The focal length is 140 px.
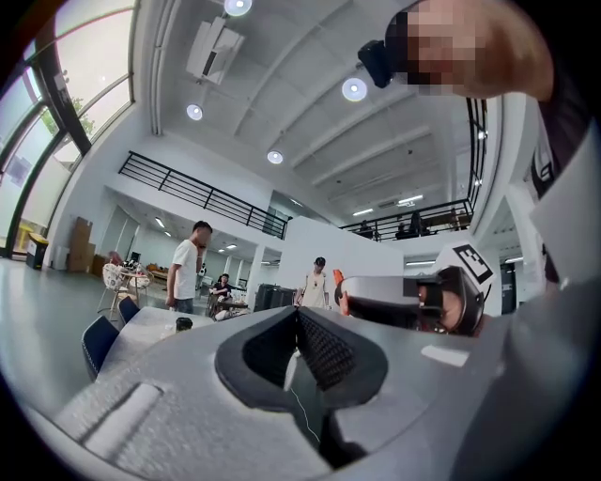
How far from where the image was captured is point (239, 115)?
3.707 meters

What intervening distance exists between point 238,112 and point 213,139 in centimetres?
134.1

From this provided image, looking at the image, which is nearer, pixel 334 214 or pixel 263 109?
pixel 263 109

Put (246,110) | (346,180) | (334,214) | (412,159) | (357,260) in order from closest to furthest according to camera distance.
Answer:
1. (357,260)
2. (246,110)
3. (412,159)
4. (346,180)
5. (334,214)

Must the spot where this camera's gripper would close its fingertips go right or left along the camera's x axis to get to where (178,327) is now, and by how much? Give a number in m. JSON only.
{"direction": "left", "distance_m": 0.596}

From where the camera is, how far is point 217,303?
2.085m

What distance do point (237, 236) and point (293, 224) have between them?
79.72 inches

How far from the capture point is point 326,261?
3.622 metres

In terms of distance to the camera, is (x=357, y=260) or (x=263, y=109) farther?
(x=263, y=109)

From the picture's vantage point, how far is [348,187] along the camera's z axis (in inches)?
263.71

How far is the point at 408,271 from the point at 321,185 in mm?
5416

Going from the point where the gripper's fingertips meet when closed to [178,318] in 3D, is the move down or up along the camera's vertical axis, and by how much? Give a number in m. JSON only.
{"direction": "down", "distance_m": 0.355}

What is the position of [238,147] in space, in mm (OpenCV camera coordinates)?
(-2301, -3539, 4715)

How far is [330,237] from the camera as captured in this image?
3.768m

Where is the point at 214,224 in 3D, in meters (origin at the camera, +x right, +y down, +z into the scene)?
(-2.505, -0.397, 3.929)

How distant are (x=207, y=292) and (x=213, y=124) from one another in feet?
22.280

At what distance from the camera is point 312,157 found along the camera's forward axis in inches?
215.31

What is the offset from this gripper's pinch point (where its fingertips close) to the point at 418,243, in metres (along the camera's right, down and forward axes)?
(3.528, 0.113, 3.306)

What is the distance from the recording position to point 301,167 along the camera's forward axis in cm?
606.5

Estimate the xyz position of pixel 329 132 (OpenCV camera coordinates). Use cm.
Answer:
(113.4, -377.2, 433.6)

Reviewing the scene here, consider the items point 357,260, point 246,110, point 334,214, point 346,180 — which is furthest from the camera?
point 334,214

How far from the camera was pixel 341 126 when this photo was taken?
12.923 ft

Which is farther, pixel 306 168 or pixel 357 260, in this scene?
pixel 306 168

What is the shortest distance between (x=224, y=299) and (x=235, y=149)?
5.177 meters

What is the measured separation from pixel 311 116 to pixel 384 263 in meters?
4.918

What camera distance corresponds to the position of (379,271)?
2.554m

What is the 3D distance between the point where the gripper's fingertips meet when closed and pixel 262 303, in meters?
4.208
